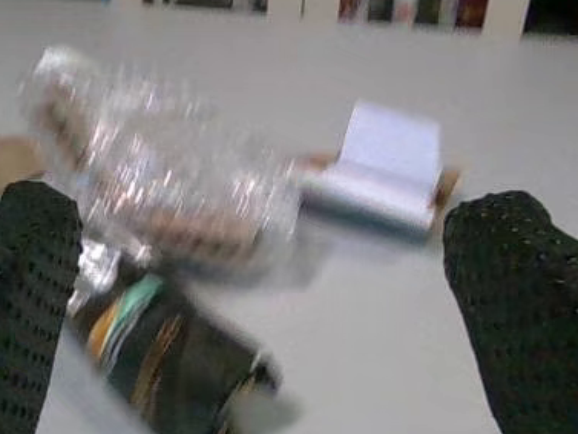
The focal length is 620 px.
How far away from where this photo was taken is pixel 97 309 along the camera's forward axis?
0.20 meters

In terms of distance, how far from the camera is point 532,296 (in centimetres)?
8.1

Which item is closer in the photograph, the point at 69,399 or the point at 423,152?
the point at 69,399

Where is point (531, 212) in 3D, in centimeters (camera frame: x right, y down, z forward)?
(3.4, -0.1, 9.2)

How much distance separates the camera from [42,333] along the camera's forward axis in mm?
81

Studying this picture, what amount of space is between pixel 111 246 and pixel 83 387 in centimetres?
5.3

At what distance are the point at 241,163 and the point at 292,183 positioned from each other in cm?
2.3

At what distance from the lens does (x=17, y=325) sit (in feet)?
0.24

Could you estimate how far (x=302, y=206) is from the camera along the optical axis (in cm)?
31.7

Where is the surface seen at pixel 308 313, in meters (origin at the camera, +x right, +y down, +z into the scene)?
(0.007, 0.037, 0.243)

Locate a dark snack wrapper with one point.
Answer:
[170,368]

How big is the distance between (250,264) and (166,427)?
0.281 ft

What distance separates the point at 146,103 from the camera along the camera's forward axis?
260 mm

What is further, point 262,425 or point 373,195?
point 373,195

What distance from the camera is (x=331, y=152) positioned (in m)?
0.38

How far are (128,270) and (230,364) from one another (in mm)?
61

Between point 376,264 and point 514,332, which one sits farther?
point 376,264

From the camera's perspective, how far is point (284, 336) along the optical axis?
0.23 m
